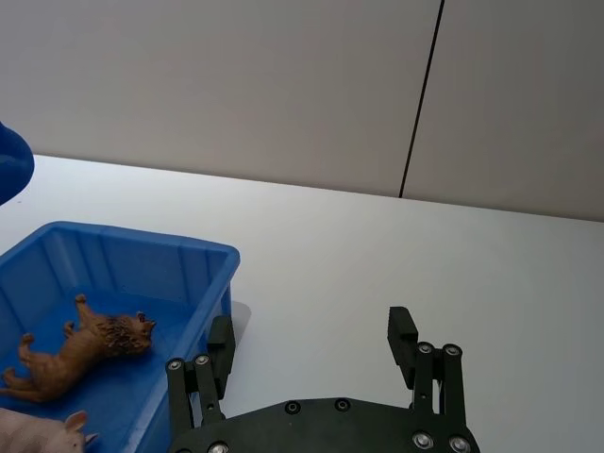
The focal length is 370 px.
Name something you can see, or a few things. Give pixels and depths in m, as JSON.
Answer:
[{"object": "brown shaggy doll", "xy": [80, 344], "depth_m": 0.275}, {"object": "blue box", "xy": [122, 241], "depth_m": 0.318}]

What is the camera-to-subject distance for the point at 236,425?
0.111 m

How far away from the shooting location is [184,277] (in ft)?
1.087

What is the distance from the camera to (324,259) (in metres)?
0.427

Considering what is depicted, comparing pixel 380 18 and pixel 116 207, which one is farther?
pixel 116 207

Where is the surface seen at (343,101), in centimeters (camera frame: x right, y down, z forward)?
(5.7, -16.7, 49.4)

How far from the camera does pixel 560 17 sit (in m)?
0.402

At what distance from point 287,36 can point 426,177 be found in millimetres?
268

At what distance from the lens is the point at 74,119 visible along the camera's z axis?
0.563 m

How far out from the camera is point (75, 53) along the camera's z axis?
506 mm

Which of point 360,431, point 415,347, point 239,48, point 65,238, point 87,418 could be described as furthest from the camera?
point 239,48

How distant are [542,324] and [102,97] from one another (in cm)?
62.3

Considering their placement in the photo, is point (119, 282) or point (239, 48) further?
point (239, 48)

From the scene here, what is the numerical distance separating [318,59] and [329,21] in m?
0.046

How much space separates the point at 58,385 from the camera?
260 mm

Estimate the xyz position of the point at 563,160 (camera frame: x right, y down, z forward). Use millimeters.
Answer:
(346, -87, 483)

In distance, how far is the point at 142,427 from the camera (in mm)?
188

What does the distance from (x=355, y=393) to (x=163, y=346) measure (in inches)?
6.39
